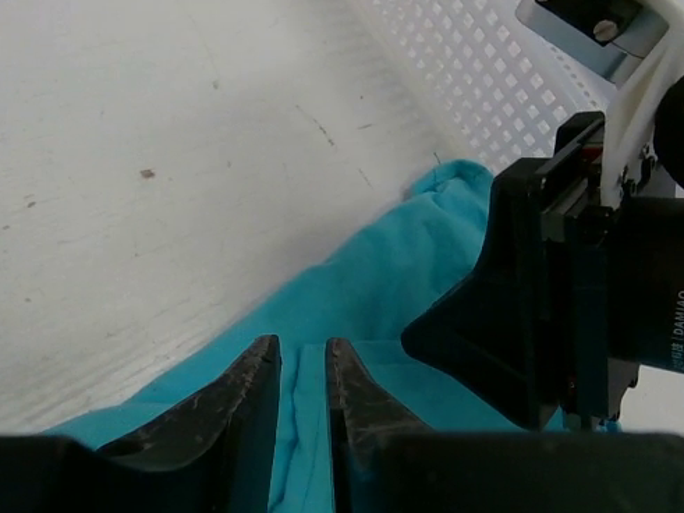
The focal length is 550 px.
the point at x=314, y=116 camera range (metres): 0.338
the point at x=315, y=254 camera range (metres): 0.299
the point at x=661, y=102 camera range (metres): 0.159
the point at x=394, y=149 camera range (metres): 0.357
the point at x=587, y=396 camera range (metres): 0.186
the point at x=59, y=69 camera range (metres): 0.275
